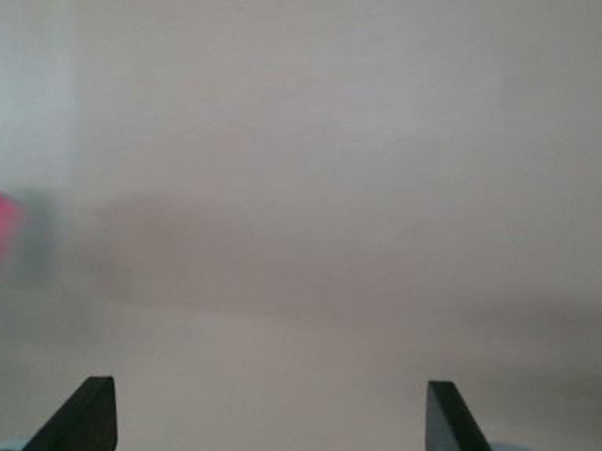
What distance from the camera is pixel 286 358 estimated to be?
0.520 metres

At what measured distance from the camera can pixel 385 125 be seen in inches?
18.40

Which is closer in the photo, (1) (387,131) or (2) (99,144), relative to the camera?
(1) (387,131)

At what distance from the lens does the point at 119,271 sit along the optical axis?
0.584 meters

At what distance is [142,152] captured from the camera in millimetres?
563

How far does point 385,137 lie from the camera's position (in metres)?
0.468

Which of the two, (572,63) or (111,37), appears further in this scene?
(111,37)

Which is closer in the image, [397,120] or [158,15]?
[397,120]

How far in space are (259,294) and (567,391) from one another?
0.283 m

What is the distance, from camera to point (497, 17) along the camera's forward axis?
426mm

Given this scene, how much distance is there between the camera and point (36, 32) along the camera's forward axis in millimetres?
604

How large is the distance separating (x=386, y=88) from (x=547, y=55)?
13.4 cm

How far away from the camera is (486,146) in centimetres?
43.8

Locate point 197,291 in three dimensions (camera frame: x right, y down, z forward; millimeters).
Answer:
(-106, 68, 550)

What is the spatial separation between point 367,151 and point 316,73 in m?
0.088

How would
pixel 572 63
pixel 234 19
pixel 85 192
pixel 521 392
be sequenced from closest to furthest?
pixel 572 63
pixel 521 392
pixel 234 19
pixel 85 192

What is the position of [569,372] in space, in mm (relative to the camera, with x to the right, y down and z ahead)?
(219, 120, 431)

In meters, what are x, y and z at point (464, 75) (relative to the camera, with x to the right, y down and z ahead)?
(0.139, -0.127, 0.440)

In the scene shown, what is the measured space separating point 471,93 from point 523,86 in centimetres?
4.1

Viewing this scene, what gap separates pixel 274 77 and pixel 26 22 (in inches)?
12.86

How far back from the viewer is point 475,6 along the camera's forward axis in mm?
432

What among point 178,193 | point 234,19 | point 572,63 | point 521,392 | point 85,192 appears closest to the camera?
point 572,63

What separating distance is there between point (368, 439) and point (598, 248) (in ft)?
0.861
